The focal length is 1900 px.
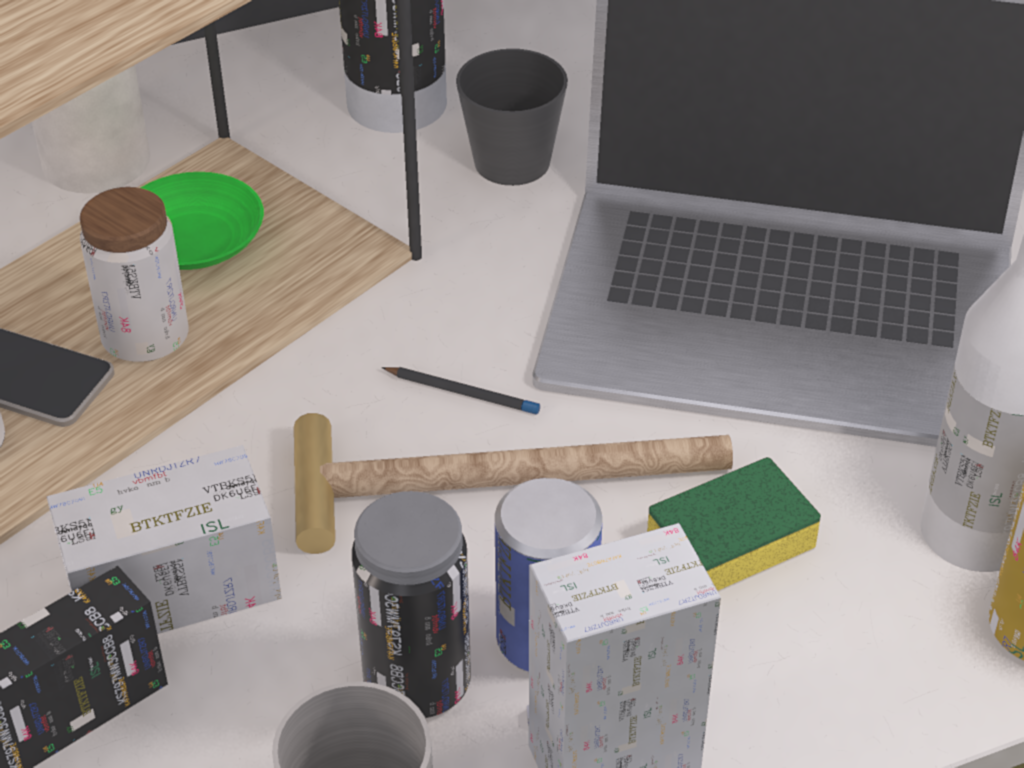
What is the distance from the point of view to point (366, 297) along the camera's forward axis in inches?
58.32

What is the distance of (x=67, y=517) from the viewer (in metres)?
1.206

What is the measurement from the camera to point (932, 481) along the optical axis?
1270mm

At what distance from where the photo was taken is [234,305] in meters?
1.464

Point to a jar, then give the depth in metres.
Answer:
(413,599), 1.105 metres

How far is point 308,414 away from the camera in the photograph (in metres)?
1.351

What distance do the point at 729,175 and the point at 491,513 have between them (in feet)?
1.244

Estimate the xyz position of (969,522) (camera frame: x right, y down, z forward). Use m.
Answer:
(0.302, 0.091, 1.250)

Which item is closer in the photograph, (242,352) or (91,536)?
(91,536)

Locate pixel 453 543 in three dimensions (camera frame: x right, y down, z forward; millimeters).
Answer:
(-34, 93, 1105)

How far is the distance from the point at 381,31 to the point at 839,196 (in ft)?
1.307

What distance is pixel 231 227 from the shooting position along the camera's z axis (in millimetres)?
1525

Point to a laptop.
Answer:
(790,208)

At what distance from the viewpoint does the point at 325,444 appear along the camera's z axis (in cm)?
133.5

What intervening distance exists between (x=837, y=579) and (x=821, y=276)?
297 mm

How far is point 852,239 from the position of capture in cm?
151.1

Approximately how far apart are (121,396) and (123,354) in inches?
1.37

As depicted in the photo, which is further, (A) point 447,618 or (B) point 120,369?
(B) point 120,369
